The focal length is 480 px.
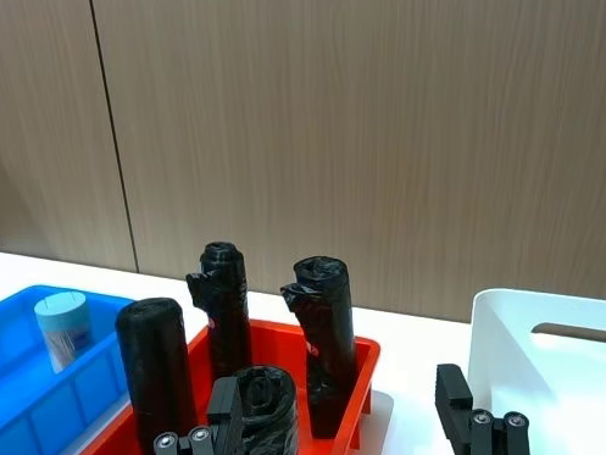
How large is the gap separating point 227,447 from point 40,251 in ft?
2.708

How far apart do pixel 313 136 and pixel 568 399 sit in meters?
0.404

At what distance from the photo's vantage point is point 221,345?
46.0 centimetres

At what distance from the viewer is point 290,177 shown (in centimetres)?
63.3

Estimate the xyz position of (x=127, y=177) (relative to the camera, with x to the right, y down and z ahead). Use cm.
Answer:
(-26.0, -7.4, 72.6)

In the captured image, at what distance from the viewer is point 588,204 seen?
20.39 inches

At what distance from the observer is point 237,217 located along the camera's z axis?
68.3 centimetres

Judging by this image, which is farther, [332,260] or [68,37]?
[68,37]

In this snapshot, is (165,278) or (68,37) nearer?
(68,37)

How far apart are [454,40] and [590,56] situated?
137 mm

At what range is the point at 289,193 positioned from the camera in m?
0.642

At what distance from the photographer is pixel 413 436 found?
1.440 feet

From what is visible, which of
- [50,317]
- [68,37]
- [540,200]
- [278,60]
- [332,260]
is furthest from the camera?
[68,37]

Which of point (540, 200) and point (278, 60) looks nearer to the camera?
point (540, 200)

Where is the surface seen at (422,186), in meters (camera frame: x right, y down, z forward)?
(0.145, -0.050, 0.577)

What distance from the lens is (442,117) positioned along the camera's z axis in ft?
1.778

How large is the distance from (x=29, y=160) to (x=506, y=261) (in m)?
0.721

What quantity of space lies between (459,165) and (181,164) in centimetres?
37.7

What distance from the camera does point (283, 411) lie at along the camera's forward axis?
0.795 feet

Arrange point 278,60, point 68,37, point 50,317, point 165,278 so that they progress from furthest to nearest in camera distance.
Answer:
point 165,278 > point 68,37 > point 278,60 > point 50,317

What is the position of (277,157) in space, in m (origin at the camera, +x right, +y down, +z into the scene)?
(-0.033, -0.090, 0.630)

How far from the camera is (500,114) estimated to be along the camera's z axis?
0.519 meters

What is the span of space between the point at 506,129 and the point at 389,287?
9.75 inches
